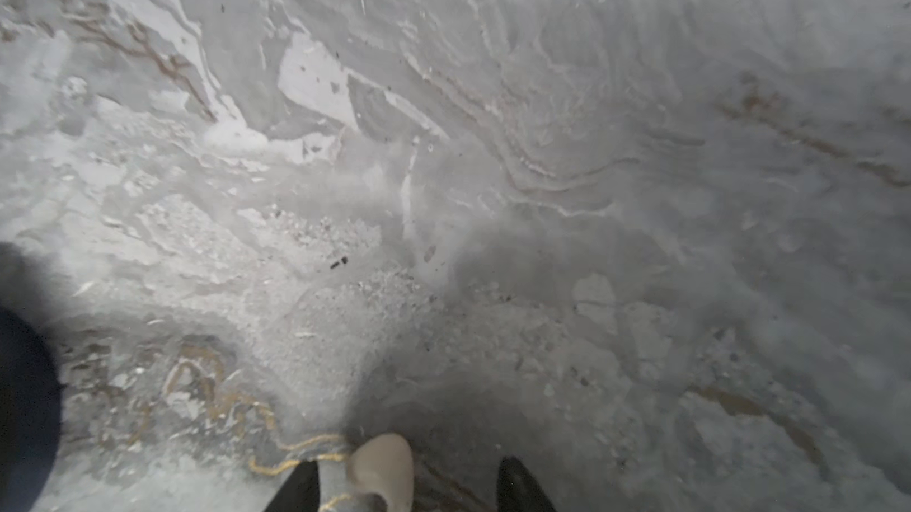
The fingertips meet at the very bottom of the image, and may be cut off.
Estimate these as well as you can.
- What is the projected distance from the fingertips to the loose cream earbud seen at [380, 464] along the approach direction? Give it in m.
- About 0.008 metres, forward only.
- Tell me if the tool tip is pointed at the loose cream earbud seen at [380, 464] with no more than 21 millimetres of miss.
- Yes.
